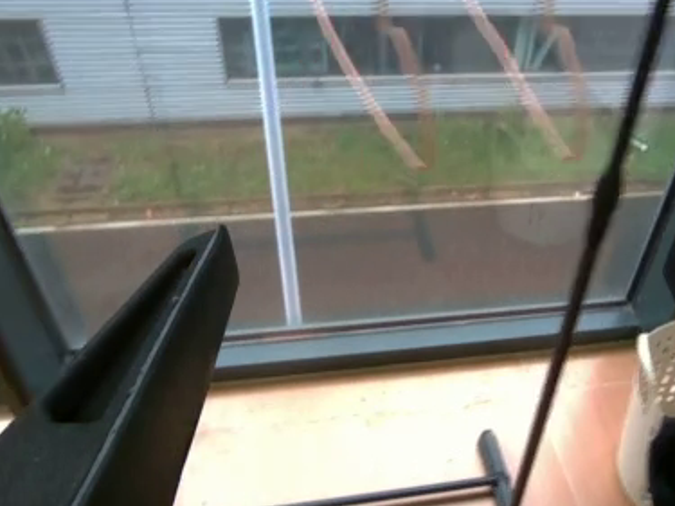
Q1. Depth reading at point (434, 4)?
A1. The range from the camera to point (434, 4) is 99.0 cm.

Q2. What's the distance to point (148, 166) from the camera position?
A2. Point (148, 166) has a depth from the camera of 114.0 cm.

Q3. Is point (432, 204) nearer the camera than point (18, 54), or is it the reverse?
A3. Of point (432, 204) and point (18, 54), the shallower in depth is point (18, 54).

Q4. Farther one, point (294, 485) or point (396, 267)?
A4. Of point (294, 485) and point (396, 267), the one sitting further away is point (396, 267).

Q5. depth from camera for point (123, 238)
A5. The depth at point (123, 238) is 124.9 cm.

